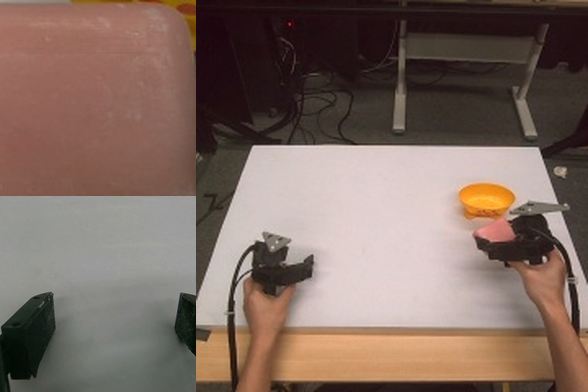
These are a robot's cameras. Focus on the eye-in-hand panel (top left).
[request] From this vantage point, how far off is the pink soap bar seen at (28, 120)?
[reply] 7.7cm.
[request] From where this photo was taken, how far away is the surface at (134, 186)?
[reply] 8.0cm.
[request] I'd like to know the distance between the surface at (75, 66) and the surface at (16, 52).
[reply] 1.3cm.
